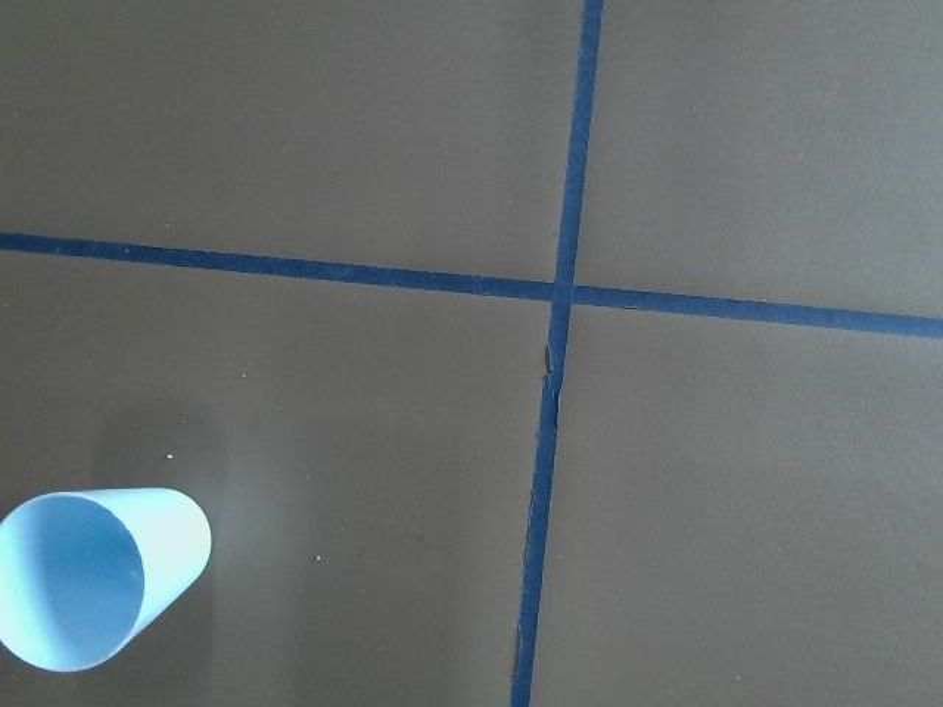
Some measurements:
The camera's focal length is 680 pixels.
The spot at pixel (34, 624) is 0.069 m above the work surface.
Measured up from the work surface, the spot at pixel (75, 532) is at 0.036 m.
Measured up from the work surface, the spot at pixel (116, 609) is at 0.033 m.
